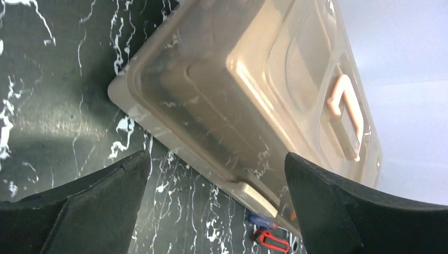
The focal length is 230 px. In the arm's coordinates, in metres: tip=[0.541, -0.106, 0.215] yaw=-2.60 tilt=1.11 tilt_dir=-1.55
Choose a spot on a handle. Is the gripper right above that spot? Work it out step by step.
Handle: at (344, 90)
Spot straight below the gripper: (108, 144)
Gap right in the image ≈ 0.186 m
Gap up in the image ≈ 0.064 m
Image right, in the arm's axes = (cos(yaw), sin(yaw)) = (cos(-2.60), sin(-2.60)) = (-0.857, -0.516)
Image up, in the arm's axes = (-sin(yaw), cos(yaw)) = (0.516, -0.857)
Move = gap right · image right + gap up · image up = 0.186 · (-0.857, -0.516) + 0.064 · (0.516, -0.857) = (-0.126, -0.151) m
Goal = tip + move = (0.541, -0.106) + (-0.126, -0.151) = (0.415, -0.257) m
Length of the move = √((-0.126)² + (-0.151)²) = 0.197 m
Lined up (within 0.02 m)? 0.197 ≥ 0.02, so no
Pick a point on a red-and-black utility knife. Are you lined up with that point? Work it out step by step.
Red-and-black utility knife: at (263, 237)
Spot straight below the gripper: (108, 144)
Gap right in the image ≈ 0.323 m
Gap up in the image ≈ -0.218 m
Image right, in the arm's axes = (cos(yaw), sin(yaw)) = (cos(-2.60), sin(-2.60)) = (-0.857, -0.516)
Image up, in the arm's axes = (-sin(yaw), cos(yaw)) = (0.516, -0.857)
Move = gap right · image right + gap up · image up = 0.323 · (-0.857, -0.516) + (-0.218) · (0.516, -0.857) = (-0.389, 0.020) m
Goal = tip + move = (0.541, -0.106) + (-0.389, 0.020) = (0.152, -0.086) m
Length of the move = √((-0.389)² + 0.020²) = 0.390 m
Lined up (within 0.02 m)? 0.390 ≥ 0.02, so no
